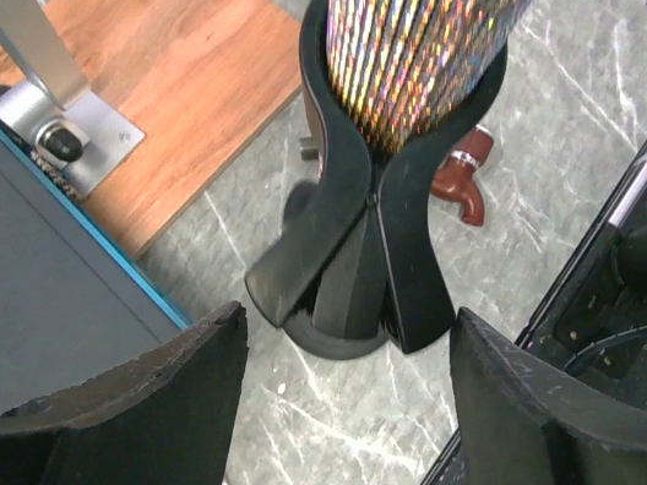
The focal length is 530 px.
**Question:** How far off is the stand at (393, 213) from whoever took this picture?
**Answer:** Roughly 0.12m

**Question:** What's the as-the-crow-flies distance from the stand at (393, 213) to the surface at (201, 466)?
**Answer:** Roughly 0.07m

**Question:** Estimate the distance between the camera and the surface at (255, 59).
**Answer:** Roughly 0.48m

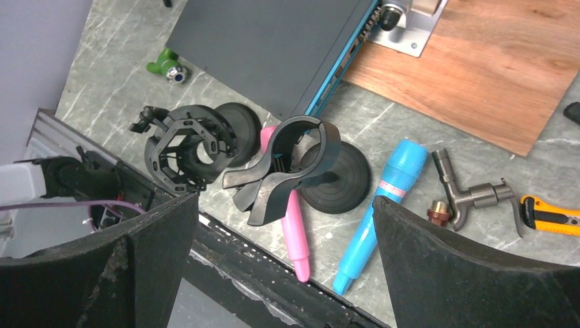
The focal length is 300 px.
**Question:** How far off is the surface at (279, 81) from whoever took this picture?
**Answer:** Roughly 0.42m

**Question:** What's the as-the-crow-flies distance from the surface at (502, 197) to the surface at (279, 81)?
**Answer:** Roughly 0.32m

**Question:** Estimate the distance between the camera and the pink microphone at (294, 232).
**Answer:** Roughly 0.44m

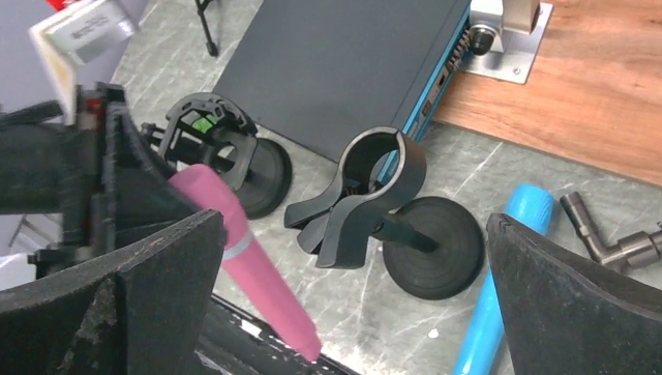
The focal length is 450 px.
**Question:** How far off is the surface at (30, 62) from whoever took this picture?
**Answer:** Roughly 0.75m

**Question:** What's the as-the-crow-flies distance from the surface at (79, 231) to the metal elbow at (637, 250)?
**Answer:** Roughly 0.43m

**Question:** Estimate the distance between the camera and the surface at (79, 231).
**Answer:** Roughly 0.28m

